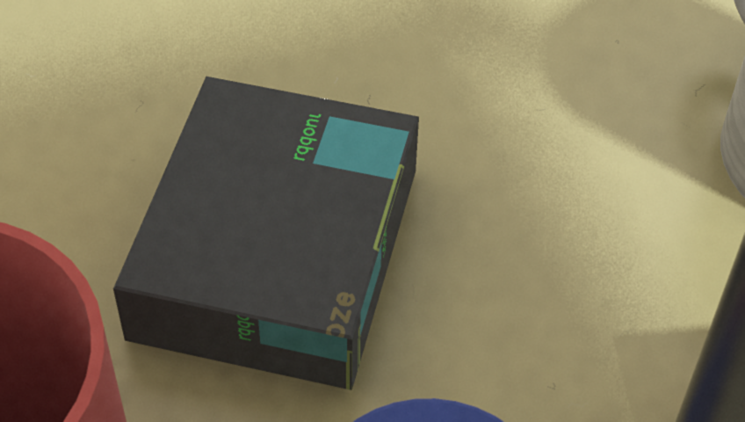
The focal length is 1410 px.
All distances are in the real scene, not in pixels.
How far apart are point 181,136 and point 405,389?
0.112 m

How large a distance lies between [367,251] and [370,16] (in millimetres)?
140

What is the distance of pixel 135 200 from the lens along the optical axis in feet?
1.602

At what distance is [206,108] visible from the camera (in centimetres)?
47.5

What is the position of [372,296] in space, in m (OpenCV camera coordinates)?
(0.000, 0.027, 0.445)

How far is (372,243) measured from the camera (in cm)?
44.0

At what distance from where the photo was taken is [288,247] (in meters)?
0.439

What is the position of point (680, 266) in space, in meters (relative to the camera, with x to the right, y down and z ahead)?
(0.104, 0.019, 0.475)

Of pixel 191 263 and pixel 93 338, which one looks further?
pixel 191 263

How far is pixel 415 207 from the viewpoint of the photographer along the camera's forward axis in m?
0.489

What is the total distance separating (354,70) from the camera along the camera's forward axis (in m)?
0.529

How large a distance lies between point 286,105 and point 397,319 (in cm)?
8.2

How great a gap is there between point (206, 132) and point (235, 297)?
0.223 ft

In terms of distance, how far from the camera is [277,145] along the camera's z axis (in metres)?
0.465

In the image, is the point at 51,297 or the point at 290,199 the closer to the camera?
the point at 51,297

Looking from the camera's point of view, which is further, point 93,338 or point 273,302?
point 273,302

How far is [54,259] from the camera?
0.341m
